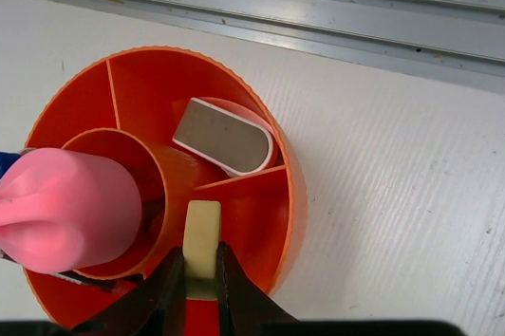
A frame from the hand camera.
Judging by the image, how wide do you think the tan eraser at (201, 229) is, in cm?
1.2 cm
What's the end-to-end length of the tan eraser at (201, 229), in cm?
3.7 cm
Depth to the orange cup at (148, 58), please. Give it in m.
0.180 m
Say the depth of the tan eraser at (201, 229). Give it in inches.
5.4 in
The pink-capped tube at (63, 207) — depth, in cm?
11.2 cm
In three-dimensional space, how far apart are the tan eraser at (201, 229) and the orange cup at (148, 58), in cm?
9.4 cm
